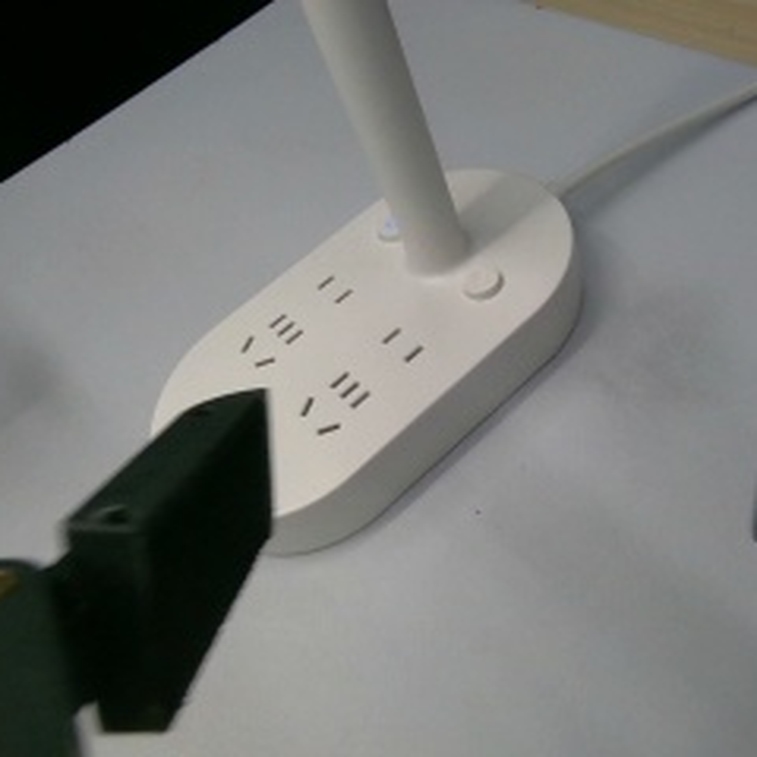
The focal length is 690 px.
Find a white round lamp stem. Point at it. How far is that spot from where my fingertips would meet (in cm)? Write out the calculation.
Where the fingertips would meet: at (501, 418), depth ≈ 11.2 cm
White round lamp stem: at (430, 231), depth ≈ 24.1 cm
Ahead = object depth − fingertip depth = 24.1 − 11.2 = 12.9 cm
Right of the fingertips ≈ -1.5 cm
Down from the fingertips ≈ -5.8 cm
Total distance = √(ahead² + right² + down²) = √(12.9² + (-1.5)² + (-5.8)²) = 14.2 cm
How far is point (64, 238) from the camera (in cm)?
39.9
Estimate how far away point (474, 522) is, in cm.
23.0
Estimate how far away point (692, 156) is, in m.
0.301
